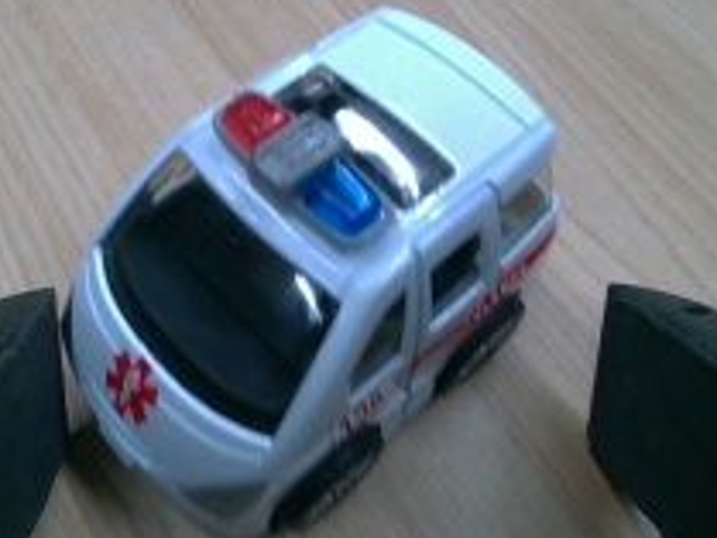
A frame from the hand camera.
Between point (368, 378) and point (63, 142), the one lying at greater depth is point (63, 142).
The estimated distance from point (234, 498) to the small white toy ambulance at (320, 279) is 3 cm.
The camera is separated from the small white toy ambulance at (320, 279) by 8 cm.
From where the picture was taken, point (279, 210) is about 8 cm away.
The distance from the camera to point (234, 498) comes out to 9 cm.
A straight line from point (667, 340) to point (279, 210) would be 4 cm long.
Looking at point (667, 340) and point (677, 35), the camera sits closer to point (667, 340).
The distance from the camera to point (224, 491) comes out to 9 cm.
